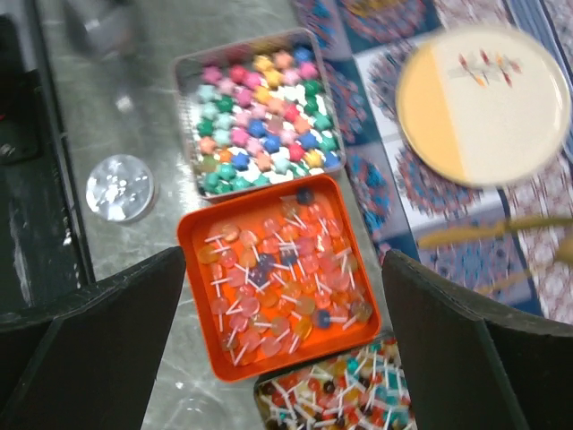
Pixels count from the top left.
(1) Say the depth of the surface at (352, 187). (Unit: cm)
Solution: 42.9cm
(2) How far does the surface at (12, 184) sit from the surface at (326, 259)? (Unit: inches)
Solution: 16.1in
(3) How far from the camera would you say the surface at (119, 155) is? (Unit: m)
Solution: 0.447m
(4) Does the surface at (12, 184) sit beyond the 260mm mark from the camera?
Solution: yes
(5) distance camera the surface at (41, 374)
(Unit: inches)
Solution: 2.7in
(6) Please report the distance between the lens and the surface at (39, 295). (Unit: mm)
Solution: 429mm
